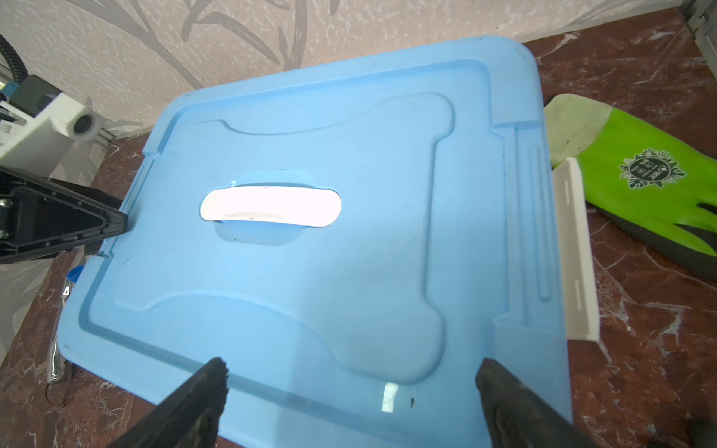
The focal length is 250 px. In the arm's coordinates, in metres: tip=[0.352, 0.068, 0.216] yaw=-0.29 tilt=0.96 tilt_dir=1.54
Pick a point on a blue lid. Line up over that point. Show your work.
Blue lid: pixel (310, 271)
Where the gripper would land: (367, 366)
Gap right in the picture ~ -0.031 m
Gap up in the picture ~ 0.046 m
Picture right, in the arm's axes = (cos(yaw), sin(yaw)) = (cos(-0.29), sin(-0.29)) = (0.958, -0.286)
Picture up, in the arm's axes = (-sin(yaw), cos(yaw)) = (0.286, 0.958)
Move = gap right * picture right + gap up * picture up = -0.031 * (0.958, -0.286) + 0.046 * (0.286, 0.958) = (-0.017, 0.053) m
New position = tip + move = (0.352, 0.068) + (-0.017, 0.053) = (0.335, 0.121) m
Length of the move = sqrt((-0.017)**2 + 0.053**2) = 0.056 m
Lined up before moving (within 0.02 m)? 0.056 >= 0.02, so no
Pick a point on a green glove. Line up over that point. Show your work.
Green glove: pixel (639, 174)
Where the gripper would land: (367, 366)
Gap right in the picture ~ 0.241 m
Gap up in the picture ~ 0.154 m
Picture right, in the arm's axes = (cos(yaw), sin(yaw)) = (cos(-0.29), sin(-0.29)) = (0.958, -0.286)
Picture up, in the arm's axes = (-sin(yaw), cos(yaw)) = (0.286, 0.958)
Move = gap right * picture right + gap up * picture up = 0.241 * (0.958, -0.286) + 0.154 * (0.286, 0.958) = (0.275, 0.079) m
New position = tip + move = (0.352, 0.068) + (0.275, 0.079) = (0.627, 0.147) m
Length of the move = sqrt(0.275**2 + 0.079**2) = 0.286 m
Lined up before moving (within 0.02 m)? 0.286 >= 0.02, so no
